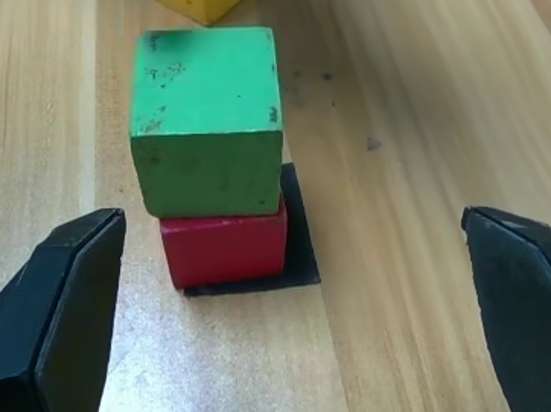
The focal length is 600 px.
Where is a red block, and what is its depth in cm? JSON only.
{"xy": [226, 242], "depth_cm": 18.8}
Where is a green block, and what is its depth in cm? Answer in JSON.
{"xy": [206, 119], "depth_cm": 15.4}
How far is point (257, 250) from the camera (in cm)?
19.5
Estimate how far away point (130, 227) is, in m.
0.225
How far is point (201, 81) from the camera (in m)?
0.160
